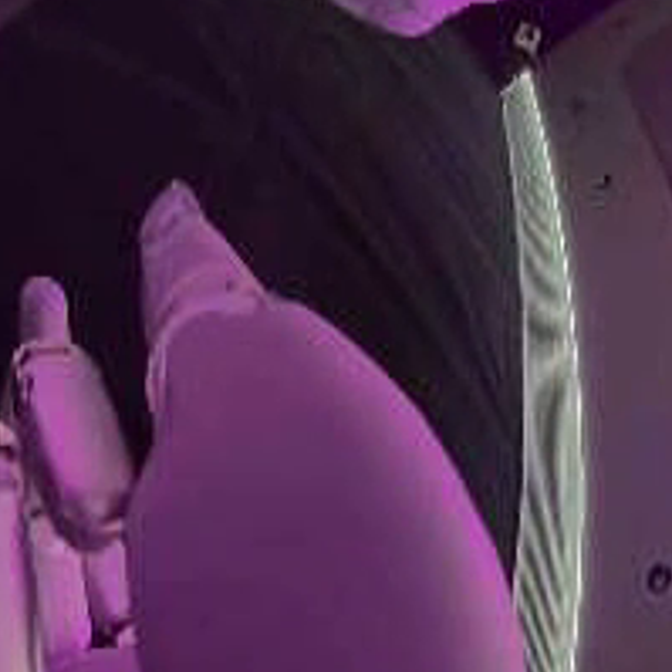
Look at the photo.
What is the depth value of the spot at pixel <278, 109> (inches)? 38.8 inches.
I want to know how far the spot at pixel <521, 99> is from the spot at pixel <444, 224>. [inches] 63.3 inches.
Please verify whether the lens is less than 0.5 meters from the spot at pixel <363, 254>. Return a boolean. False
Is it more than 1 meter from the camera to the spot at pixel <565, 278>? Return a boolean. True
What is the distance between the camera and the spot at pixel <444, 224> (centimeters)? 149.1 centimeters.
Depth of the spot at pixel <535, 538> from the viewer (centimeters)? 152.7 centimeters.
